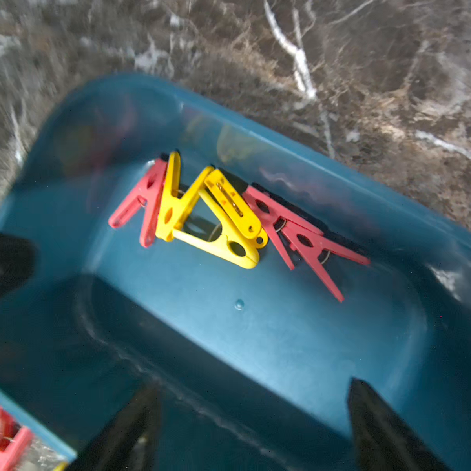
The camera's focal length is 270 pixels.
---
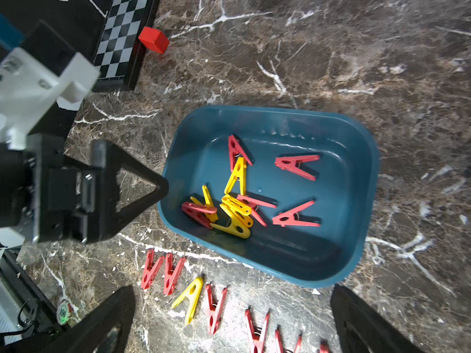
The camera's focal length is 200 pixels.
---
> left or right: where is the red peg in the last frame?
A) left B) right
A
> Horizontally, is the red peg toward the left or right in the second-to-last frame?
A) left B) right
A
